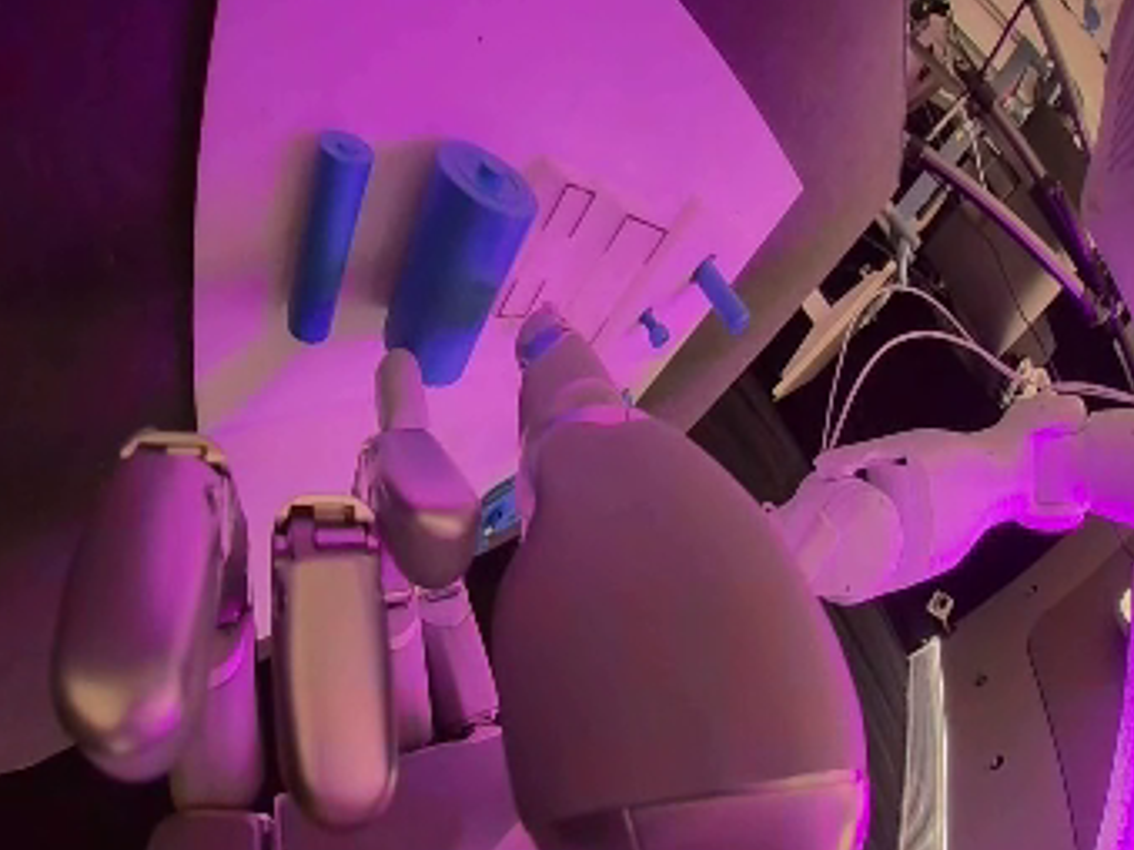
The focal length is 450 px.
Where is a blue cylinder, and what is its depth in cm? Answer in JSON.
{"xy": [473, 222], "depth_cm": 11.0}
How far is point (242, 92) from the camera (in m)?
0.08
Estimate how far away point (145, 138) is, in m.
0.07
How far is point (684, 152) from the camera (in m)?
0.18
